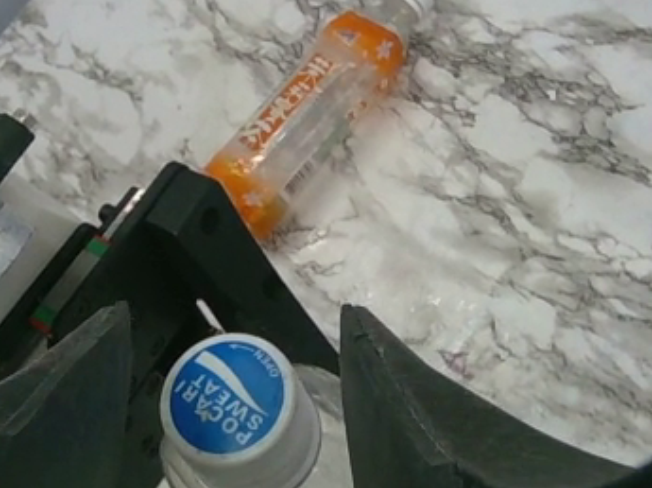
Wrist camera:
> To bring the camera into contact with one of the cap at [240, 417] or the bottle at [350, 70], which needs more travel?
the bottle
> With scissors working down from the picture's top, which of the cap at [240, 417] or the bottle at [350, 70] do they reach first?
the bottle
> If x-coordinates increased from the right edge toward the left edge, would the cap at [240, 417] have a higher x-coordinate than the bottle at [350, 70]?
yes
> If a tool must reach the bottle at [350, 70] from the side not facing the cap at [240, 417], is that right or left, from the camera's view?
right
> Which side of the photo, top or bottom, should a crop start from so that the bottle at [350, 70] disappears before the cap at [240, 417]?
top
